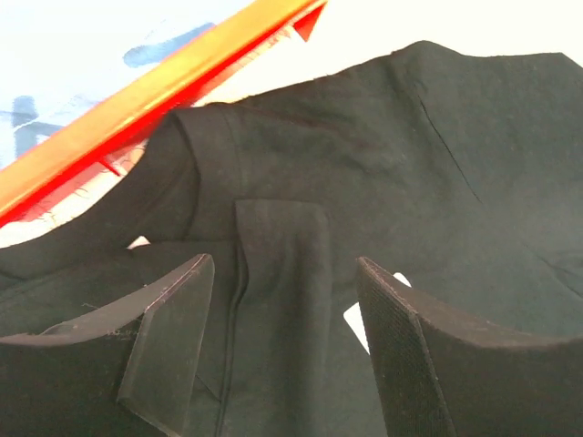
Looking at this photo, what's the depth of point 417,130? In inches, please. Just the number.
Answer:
9.9
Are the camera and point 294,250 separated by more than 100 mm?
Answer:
Yes.
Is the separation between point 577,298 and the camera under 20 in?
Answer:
Yes.
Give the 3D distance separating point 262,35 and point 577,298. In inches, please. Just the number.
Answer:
11.5
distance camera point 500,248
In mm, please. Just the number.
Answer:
257
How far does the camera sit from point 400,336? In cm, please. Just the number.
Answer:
9.0
